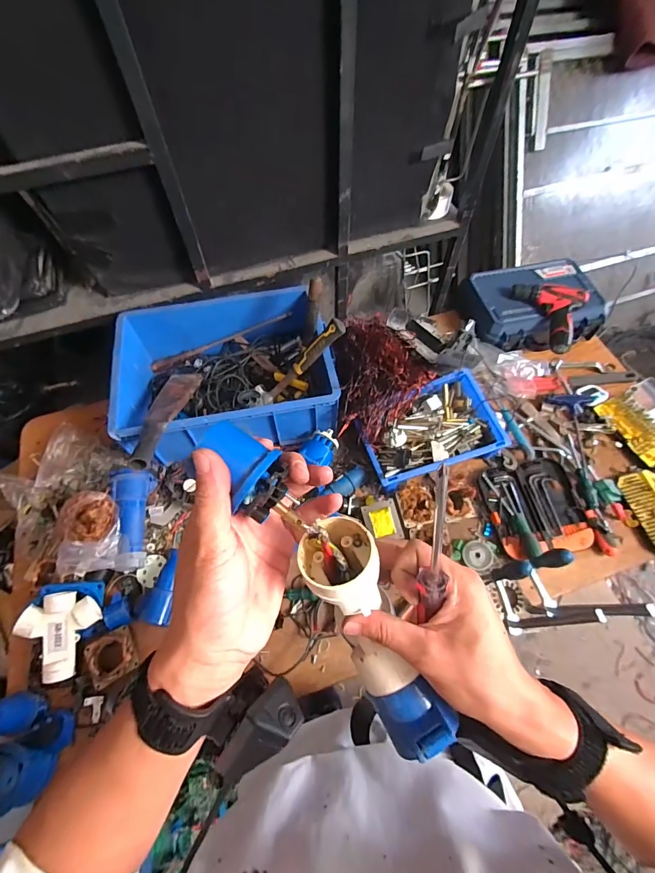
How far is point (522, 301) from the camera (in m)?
1.043
